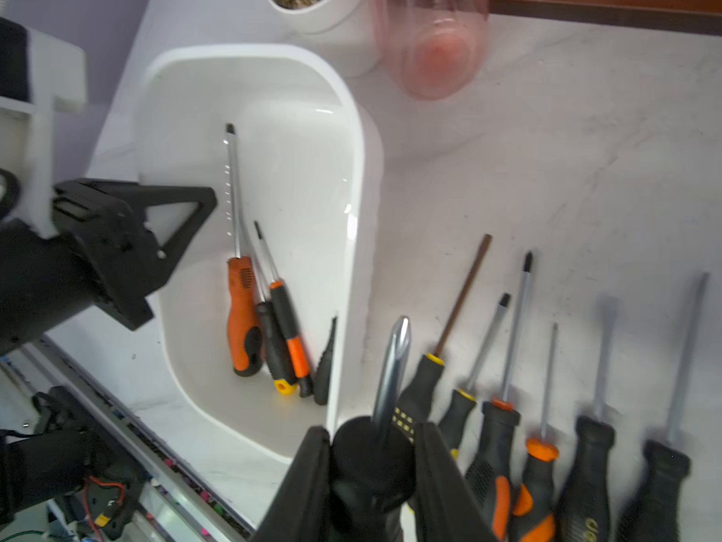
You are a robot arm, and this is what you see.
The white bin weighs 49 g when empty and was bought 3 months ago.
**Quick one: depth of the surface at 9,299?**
6.2 inches

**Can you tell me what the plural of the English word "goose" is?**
The plural of "goose" is "geese".

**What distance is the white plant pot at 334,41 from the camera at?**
10.7 inches

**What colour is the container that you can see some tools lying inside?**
White

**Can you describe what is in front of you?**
I see a pale marbled surface with a row of screwdrivers laid out on it and a white bin holding a few more. One screwdriver is upright between the dark fingers of my gripper, and another robotic gripper reaches over the bin from the left. A white pot and a transparent pinkish vessel stand near the top.

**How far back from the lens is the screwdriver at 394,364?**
3.4 inches

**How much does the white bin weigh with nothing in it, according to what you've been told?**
The white bin weighs 49 g when empty.

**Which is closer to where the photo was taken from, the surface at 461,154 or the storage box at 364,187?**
the storage box at 364,187

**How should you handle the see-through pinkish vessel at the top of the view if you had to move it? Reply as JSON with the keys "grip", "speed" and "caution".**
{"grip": "gentle but secure, around the sides", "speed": "slow", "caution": "it may be breakable, so avoid squeezing hard or knocking it"}

